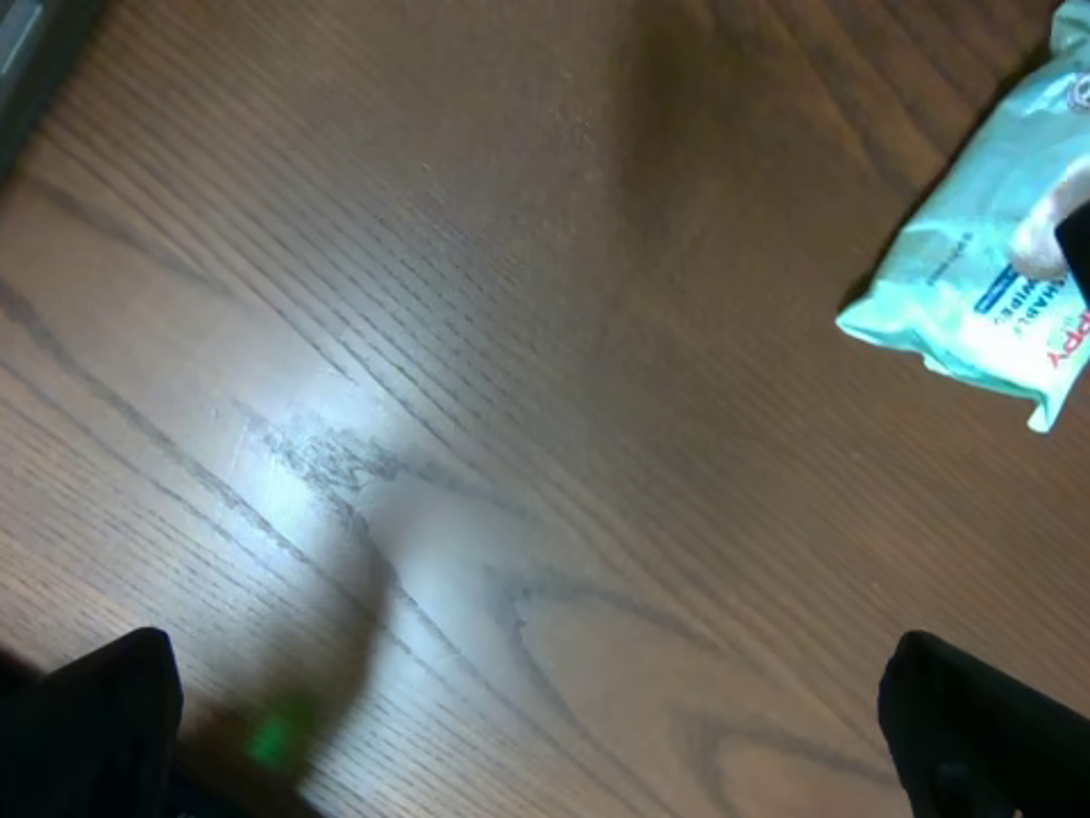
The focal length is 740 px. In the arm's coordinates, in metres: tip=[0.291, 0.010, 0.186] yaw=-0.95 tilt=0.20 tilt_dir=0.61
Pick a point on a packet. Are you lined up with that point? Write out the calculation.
Packet: at (1013, 239)
Spot straight below the gripper: (524, 370)
Gap right in the picture ≈ 0.163 m
Gap up in the picture ≈ 0.053 m
Picture right, in the arm's axes = (cos(yaw), sin(yaw)) = (cos(-0.95), sin(-0.95)) = (0.582, -0.813)
Picture up, in the arm's axes = (-sin(yaw), cos(yaw)) = (0.813, 0.582)
Move = gap right · picture right + gap up · picture up = 0.163 · (0.582, -0.813) + 0.053 · (0.813, 0.582) = (0.138, -0.102) m
Target = tip + move = (0.291, 0.010) + (0.138, -0.102) = (0.429, -0.092) m
Distance to move = √(0.138² + (-0.102)²) = 0.172 m
Lined up (within 0.02 m)? 0.172 ≥ 0.02, so no
